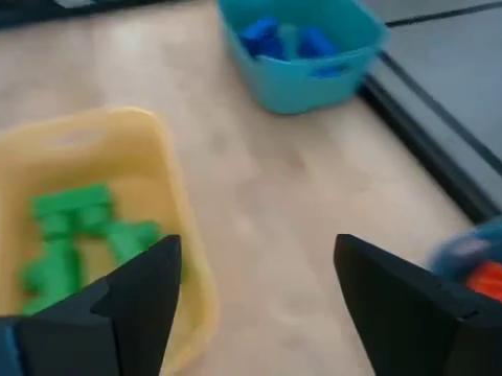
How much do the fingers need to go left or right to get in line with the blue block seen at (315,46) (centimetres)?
9.6 centimetres to the right
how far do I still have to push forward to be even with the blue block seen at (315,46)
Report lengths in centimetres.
34.0 centimetres
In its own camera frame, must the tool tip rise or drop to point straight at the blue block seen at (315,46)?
up
